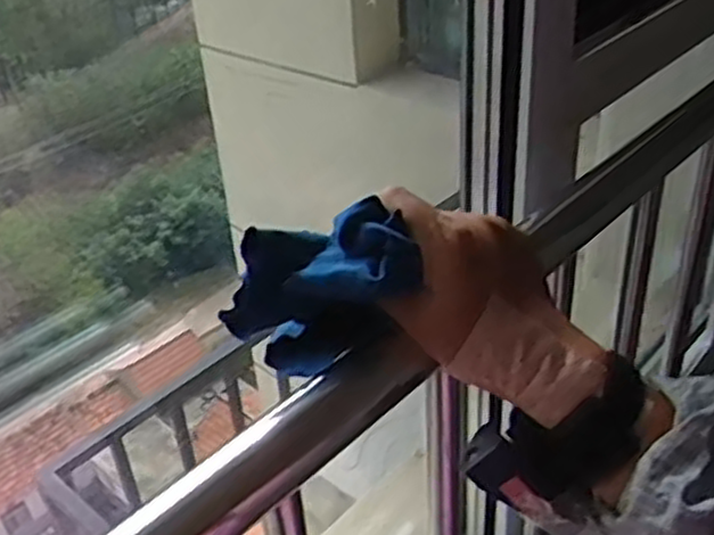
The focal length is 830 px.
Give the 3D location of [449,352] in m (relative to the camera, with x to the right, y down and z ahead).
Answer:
(0.047, 0.043, 0.420)

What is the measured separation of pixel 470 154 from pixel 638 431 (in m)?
0.247

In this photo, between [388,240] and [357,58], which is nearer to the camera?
[388,240]

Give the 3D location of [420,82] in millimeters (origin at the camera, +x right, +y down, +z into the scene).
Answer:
(155, -448, 2014)

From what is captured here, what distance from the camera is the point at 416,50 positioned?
205.0 centimetres

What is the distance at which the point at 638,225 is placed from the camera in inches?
25.18

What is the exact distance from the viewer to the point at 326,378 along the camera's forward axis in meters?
0.410

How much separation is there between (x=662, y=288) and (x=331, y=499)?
2.020 ft

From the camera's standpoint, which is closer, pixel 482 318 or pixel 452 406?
pixel 482 318

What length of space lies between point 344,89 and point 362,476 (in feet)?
3.814

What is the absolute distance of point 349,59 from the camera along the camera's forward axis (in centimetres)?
205.1

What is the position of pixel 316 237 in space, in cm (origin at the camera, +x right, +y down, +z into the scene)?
(-2.1, -1.5, 42.7)

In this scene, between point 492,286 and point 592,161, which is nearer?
point 492,286

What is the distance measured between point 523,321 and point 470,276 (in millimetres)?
36

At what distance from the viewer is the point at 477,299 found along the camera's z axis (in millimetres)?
412

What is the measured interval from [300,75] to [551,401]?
6.270 ft

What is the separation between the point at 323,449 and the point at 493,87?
273 mm

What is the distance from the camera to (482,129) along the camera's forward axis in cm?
57.2

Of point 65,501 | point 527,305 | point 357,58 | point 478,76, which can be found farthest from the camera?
point 357,58

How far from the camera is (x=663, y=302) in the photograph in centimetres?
115.1

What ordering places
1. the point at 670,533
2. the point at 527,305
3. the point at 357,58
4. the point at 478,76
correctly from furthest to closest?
the point at 357,58 > the point at 478,76 > the point at 527,305 > the point at 670,533

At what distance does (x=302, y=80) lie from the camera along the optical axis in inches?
88.26

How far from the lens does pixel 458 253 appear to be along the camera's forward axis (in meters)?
0.410
